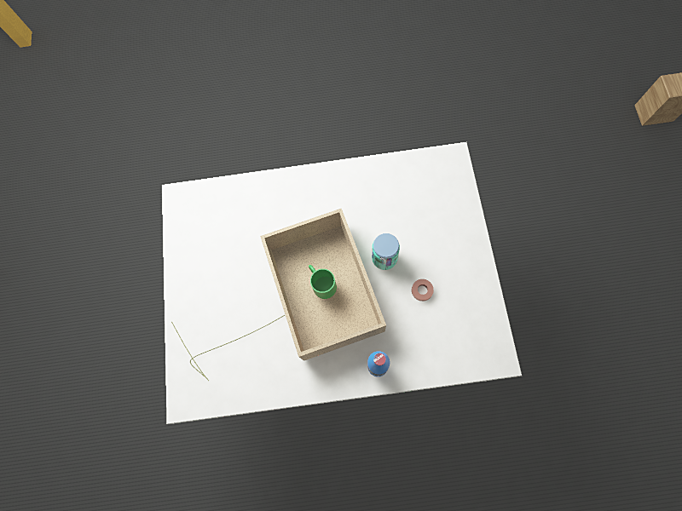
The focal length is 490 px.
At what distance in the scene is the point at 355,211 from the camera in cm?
160.7

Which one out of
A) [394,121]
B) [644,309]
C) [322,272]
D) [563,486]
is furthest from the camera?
[394,121]

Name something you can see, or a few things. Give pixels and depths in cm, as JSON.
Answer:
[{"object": "jar", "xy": [385, 251], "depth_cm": 142.4}, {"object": "mug", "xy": [322, 283], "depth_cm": 153.3}, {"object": "bottle", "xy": [378, 364], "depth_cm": 123.1}]

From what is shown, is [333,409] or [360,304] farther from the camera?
[333,409]

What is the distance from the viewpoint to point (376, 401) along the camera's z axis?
220.7 centimetres

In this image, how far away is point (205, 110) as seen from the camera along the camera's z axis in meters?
2.72

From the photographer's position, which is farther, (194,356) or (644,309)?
(644,309)

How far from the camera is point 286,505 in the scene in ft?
6.88

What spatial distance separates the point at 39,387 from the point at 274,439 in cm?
114.7

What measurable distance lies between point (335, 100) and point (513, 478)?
2050mm

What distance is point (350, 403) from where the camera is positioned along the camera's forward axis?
2.21 m

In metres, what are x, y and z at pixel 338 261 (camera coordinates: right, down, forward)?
(-0.009, 0.018, 1.556)

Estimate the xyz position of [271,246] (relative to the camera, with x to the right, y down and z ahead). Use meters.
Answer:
(-0.220, -0.028, 1.551)

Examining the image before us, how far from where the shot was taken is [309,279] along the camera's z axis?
5.062ft

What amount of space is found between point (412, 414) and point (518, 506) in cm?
56.5

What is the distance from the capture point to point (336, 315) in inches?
59.22

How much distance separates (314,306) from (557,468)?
1.38 meters

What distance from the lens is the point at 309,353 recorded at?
4.498 ft
